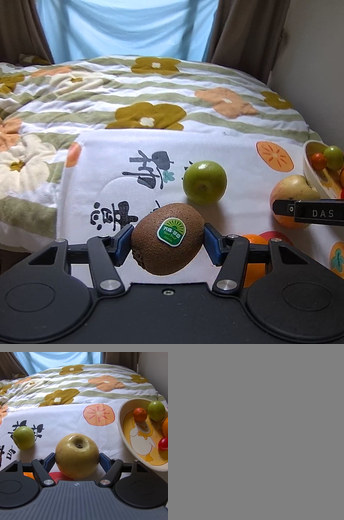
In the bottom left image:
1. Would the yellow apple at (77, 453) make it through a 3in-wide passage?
yes
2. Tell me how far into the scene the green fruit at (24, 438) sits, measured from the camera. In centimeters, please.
Looks like 18cm.
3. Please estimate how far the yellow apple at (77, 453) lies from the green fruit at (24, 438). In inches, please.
My estimate is 5in.
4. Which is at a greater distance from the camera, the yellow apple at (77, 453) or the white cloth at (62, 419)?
The white cloth is the farther one.
